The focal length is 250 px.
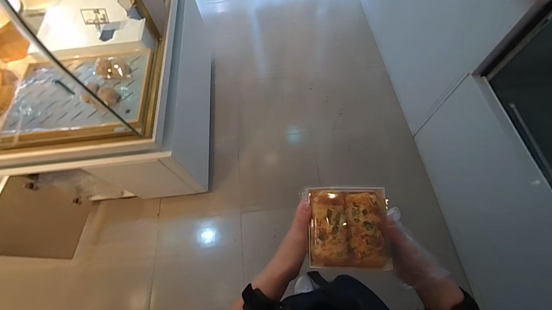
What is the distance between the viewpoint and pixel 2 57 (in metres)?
1.130

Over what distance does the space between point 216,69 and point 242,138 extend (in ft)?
1.880

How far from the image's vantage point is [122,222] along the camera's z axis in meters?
1.413

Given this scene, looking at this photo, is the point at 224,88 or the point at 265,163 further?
the point at 224,88

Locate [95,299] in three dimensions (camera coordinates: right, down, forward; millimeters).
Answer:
(-904, 725, 1264)

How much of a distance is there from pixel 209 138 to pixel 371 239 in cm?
136.2

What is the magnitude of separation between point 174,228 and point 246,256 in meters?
0.472

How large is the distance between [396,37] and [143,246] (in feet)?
7.013

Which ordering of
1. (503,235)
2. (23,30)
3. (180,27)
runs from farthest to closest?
(180,27), (503,235), (23,30)

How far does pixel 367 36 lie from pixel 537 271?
5.858ft

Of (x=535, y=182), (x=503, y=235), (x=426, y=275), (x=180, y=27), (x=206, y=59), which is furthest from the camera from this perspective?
(x=206, y=59)

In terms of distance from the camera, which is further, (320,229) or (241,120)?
(241,120)

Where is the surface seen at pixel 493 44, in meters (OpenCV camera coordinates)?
(0.836, -0.426, 0.971)

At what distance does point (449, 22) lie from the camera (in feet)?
4.323

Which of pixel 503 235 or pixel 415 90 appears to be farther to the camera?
pixel 415 90

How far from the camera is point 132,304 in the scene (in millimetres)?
1290

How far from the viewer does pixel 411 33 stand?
1.635 m

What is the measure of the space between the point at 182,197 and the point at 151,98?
2.443ft

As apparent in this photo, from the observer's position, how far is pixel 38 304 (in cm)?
122.7

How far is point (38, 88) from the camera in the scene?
36.52 inches

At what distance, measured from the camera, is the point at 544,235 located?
34.55 inches

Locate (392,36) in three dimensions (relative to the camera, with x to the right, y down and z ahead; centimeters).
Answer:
(84.7, -86.3, 183.4)

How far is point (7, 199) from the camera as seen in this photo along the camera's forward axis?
1.007 metres
